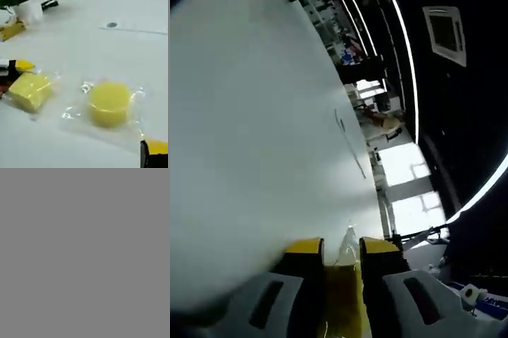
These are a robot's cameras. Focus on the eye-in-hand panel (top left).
Of the spot at (x=95, y=64) and the spot at (x=90, y=143), the one nearer the lens is the spot at (x=90, y=143).
Behind the spot at (x=50, y=164), at a greater camera distance, sits the spot at (x=65, y=24), by 39cm.
The distance from the camera to the spot at (x=103, y=30) is 54cm.
